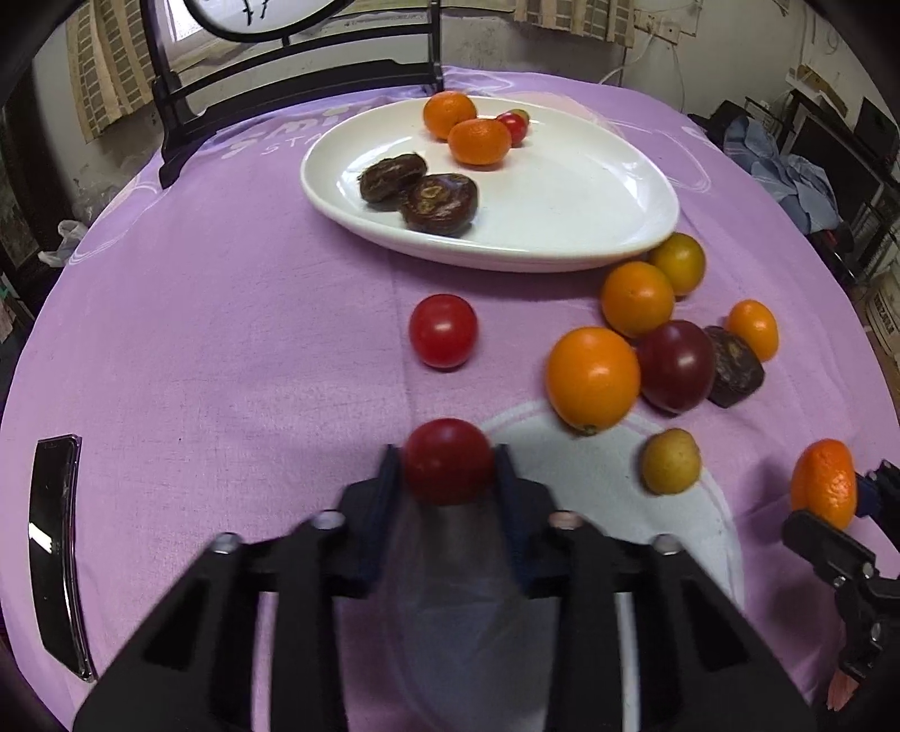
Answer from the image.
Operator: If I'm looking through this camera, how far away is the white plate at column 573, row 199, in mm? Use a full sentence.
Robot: Seen from the camera, the white plate at column 573, row 199 lies at a depth of 205 mm.
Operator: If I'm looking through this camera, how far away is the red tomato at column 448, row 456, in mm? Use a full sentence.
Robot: Seen from the camera, the red tomato at column 448, row 456 lies at a depth of 103 mm.
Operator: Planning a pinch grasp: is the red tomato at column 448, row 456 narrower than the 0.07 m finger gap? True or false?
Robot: true
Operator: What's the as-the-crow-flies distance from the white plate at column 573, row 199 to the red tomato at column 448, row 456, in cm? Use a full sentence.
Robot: The 3D distance between the white plate at column 573, row 199 and the red tomato at column 448, row 456 comes to 19.5 cm.
